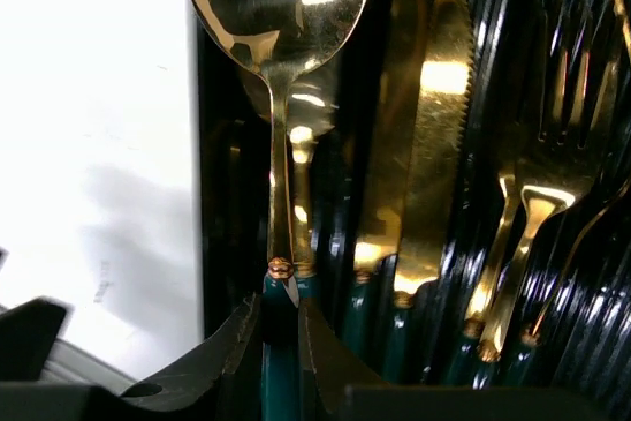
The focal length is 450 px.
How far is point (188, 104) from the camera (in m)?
0.210
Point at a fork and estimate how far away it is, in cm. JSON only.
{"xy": [559, 165], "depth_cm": 13.6}
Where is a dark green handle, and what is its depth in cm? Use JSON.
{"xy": [280, 371], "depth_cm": 13.9}
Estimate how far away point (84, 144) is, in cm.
25.7
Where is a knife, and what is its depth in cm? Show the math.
Position in the image: (446, 77)
Opposite edges: (407, 176), (455, 183)
Span in pixels = √((455 - 407)² + (183 - 176)²) = 49 px
Real span ≈ 1.6 cm
Depth = focal length × real span / span in pixels = 450 × 1.6 / 49 = 14.7 cm
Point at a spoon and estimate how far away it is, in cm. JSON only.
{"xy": [280, 25], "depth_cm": 11.1}
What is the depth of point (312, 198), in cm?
17.7
